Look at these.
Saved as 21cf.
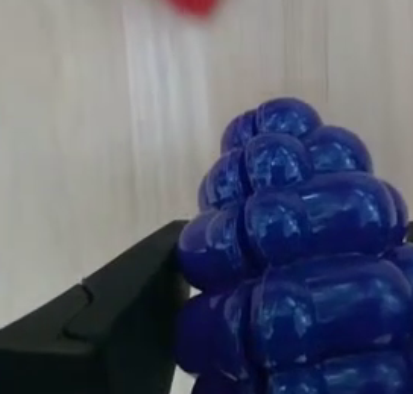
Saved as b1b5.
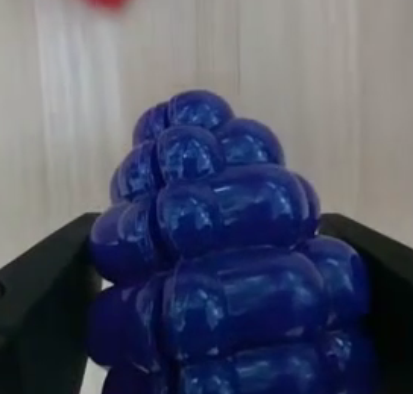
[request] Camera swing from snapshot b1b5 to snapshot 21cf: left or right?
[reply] Left
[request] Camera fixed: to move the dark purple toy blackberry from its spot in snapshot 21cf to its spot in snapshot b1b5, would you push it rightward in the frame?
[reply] No
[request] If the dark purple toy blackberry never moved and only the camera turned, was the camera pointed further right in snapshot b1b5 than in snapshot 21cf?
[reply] Yes
